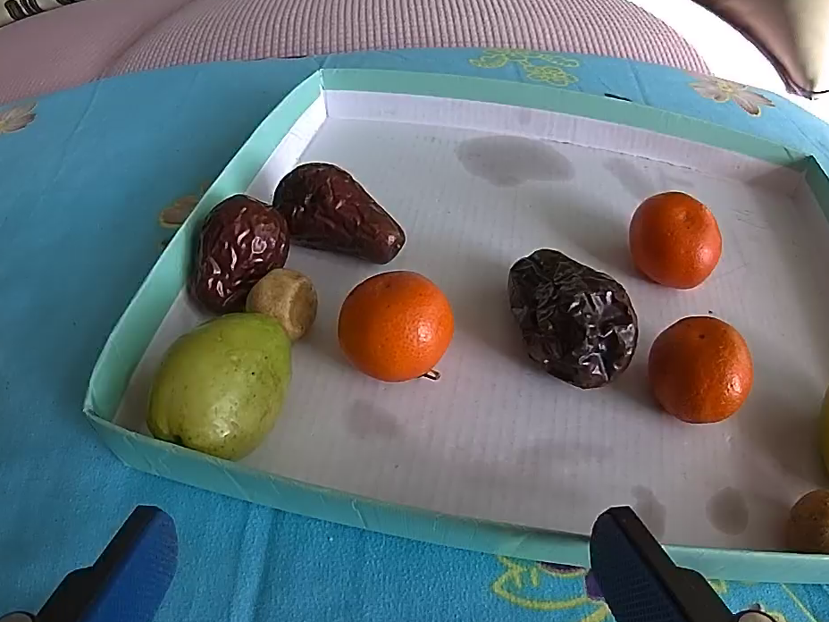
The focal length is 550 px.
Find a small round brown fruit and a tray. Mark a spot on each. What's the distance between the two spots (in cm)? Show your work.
Small round brown fruit: at (285, 293), depth ≈ 17.8 cm
Tray: at (504, 458), depth ≈ 16.1 cm
Offset in the image plane ≈ 8.6 cm
Depth offset = 17.8 - 16.1 = 1.7 cm
Total distance = sqrt(offset in the image plane^2 + depth offset^2) = sqrt(8.6^2 + 1.7^2) = 8.8 cm
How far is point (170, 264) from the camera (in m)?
0.19
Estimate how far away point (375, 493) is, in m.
0.16
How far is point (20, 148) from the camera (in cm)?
32.1
